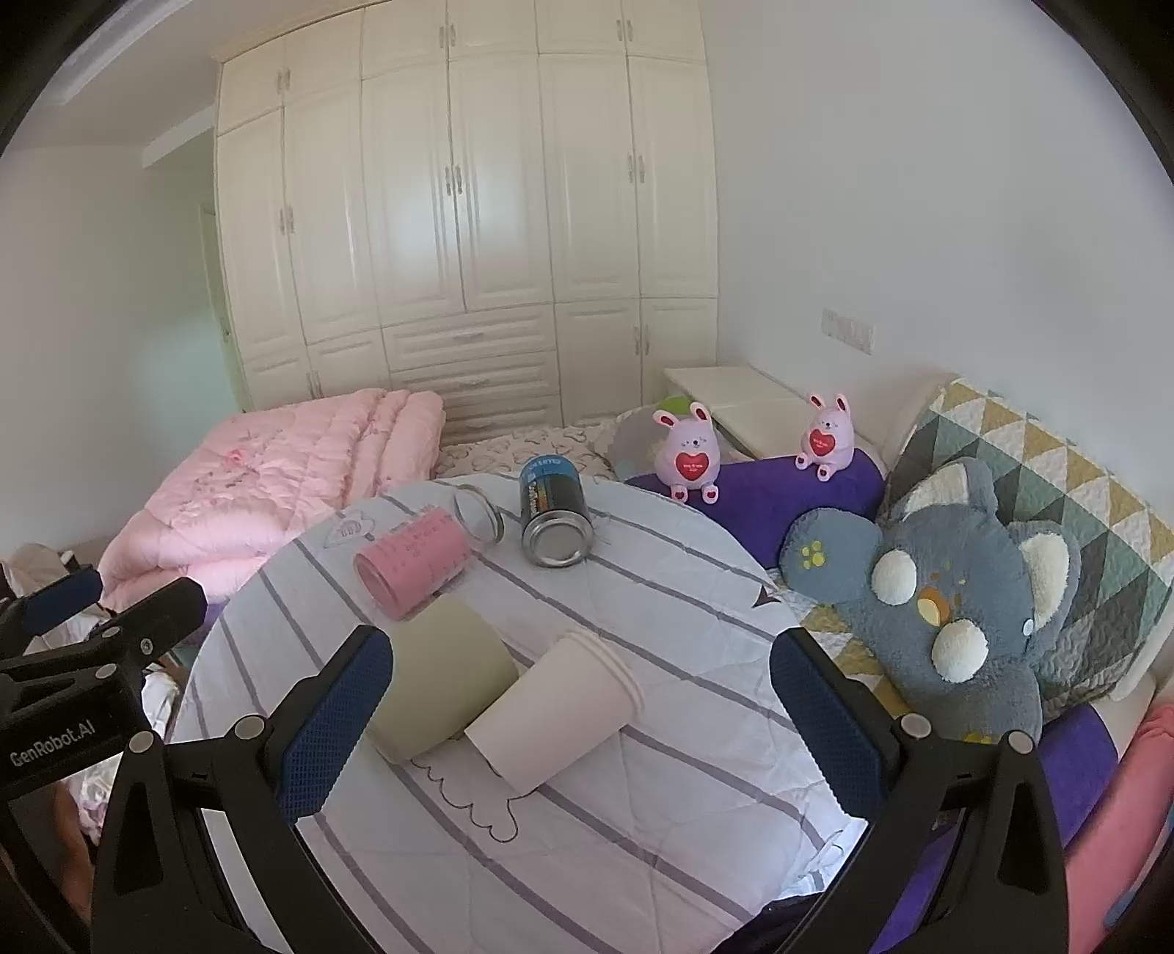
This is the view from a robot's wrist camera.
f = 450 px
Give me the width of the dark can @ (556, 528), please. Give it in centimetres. around 5.8 centimetres
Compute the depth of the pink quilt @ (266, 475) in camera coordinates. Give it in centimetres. around 101.1 centimetres
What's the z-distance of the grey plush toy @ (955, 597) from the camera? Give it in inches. around 19.5 inches
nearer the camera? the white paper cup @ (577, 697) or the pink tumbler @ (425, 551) the white paper cup
